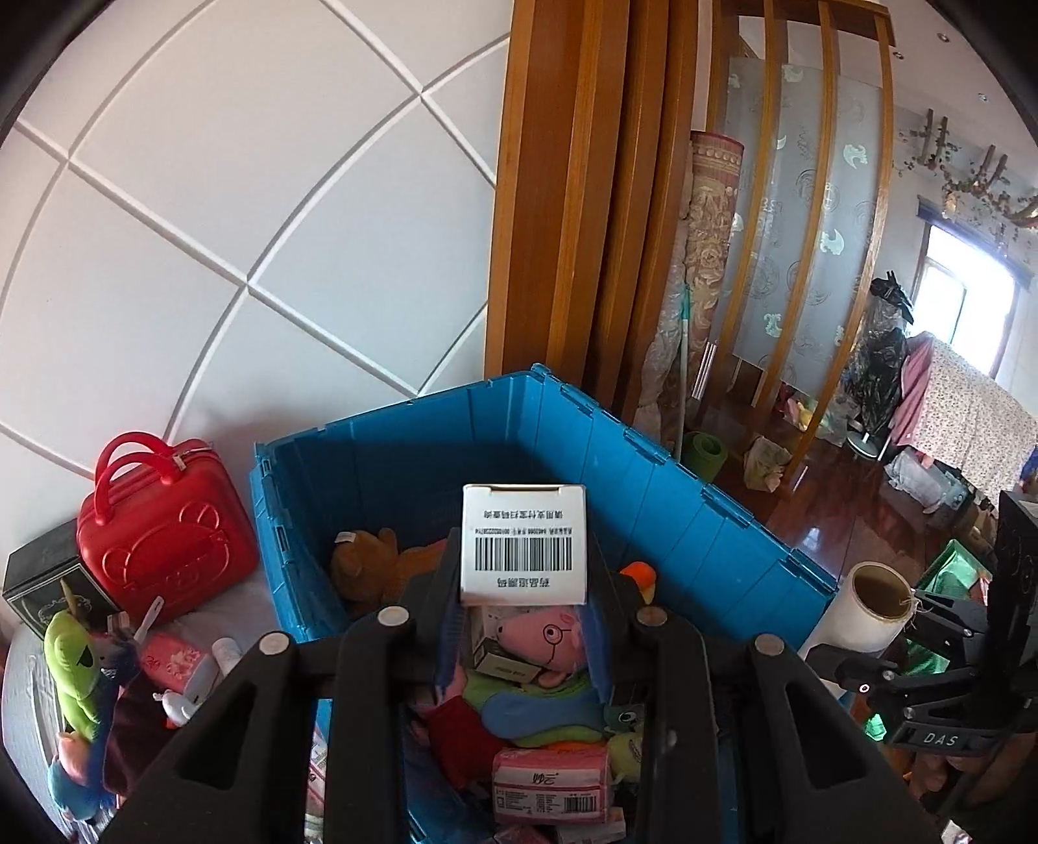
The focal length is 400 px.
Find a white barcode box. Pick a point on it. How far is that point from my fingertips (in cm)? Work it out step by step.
Where the fingertips would meet: pixel (517, 544), depth: about 13.1 cm
White barcode box: pixel (524, 543), depth: about 9.7 cm
Forward = object depth - fingertip depth = 9.7 - 13.1 = -3.4 cm
Right of the fingertips: about 0.2 cm
Down from the fingertips: about -0.9 cm
Total distance = sqrt(forward^2 + right^2 + down^2) = sqrt((-3.4)^2 + 0.2^2 + (-0.9)^2) = 3.5 cm
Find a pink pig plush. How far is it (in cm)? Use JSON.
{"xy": [545, 640], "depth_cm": 41.1}
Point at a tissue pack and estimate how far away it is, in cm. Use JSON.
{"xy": [552, 783], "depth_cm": 27.3}
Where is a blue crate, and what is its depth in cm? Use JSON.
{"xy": [656, 481], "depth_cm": 43.3}
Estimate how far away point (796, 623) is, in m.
0.305
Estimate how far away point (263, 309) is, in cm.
51.0
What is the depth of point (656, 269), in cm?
82.8
